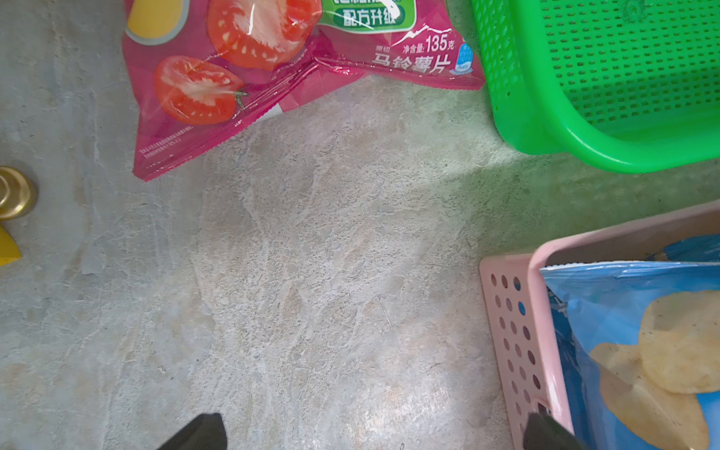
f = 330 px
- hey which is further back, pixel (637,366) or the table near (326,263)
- the table near (326,263)
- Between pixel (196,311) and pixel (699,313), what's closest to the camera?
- pixel (699,313)
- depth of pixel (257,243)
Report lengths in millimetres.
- 232 mm
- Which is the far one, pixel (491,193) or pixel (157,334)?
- pixel (491,193)
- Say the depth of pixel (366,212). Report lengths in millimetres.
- 243 mm
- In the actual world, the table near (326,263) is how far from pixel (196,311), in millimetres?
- 91 mm
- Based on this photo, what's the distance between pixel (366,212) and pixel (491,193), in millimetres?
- 102 mm
